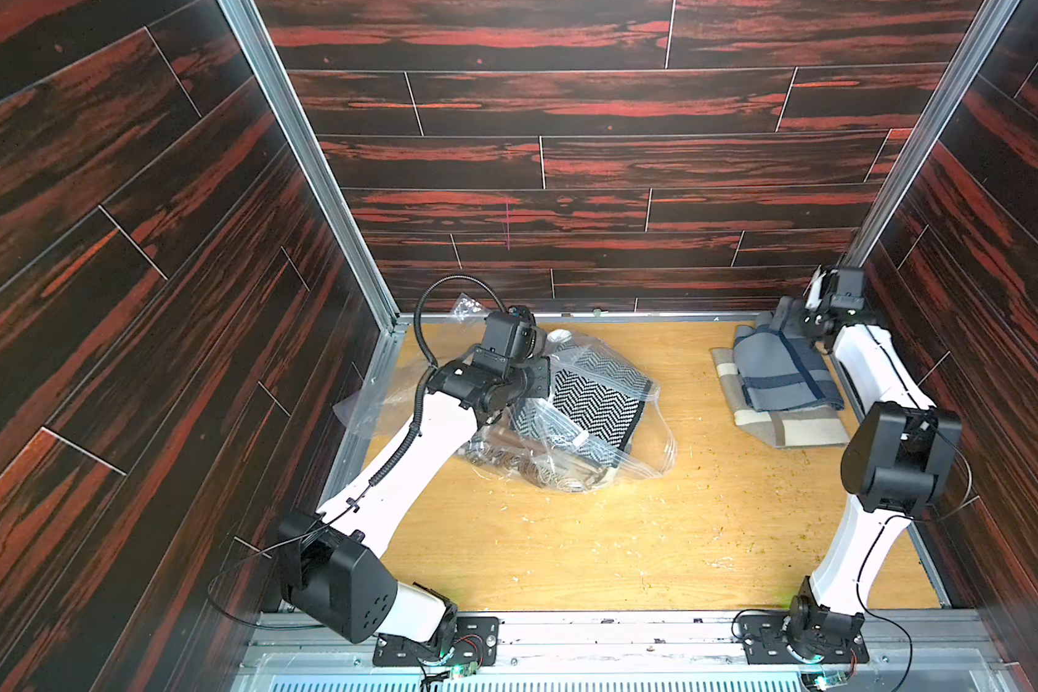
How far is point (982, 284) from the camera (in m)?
0.755
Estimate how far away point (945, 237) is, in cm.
83.2
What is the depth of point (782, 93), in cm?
81.2
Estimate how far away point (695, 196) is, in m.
0.964
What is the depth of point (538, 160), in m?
0.904
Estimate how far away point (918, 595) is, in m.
0.801
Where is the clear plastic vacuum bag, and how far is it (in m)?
(601, 422), 0.880 m
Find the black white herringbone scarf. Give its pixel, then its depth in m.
(594, 405), 0.897 m
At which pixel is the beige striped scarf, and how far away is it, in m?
(816, 425), 0.966 m
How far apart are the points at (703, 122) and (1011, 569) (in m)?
0.903
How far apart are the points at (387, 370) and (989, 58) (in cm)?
135.2
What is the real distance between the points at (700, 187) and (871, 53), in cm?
34.3
